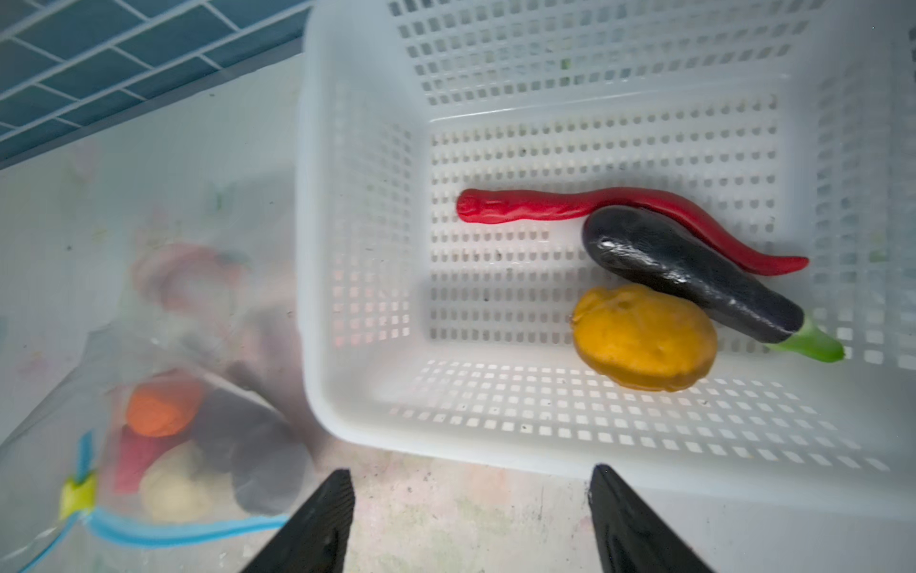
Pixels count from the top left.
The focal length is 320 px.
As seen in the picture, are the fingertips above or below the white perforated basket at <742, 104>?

below

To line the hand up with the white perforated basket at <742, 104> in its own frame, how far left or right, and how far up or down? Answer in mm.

200 mm right, 101 mm up

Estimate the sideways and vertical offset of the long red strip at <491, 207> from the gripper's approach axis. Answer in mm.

24 mm right, 33 mm up

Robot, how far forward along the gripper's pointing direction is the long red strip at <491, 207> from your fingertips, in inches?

7.8 in

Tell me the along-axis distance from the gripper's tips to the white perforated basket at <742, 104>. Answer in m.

0.200 m

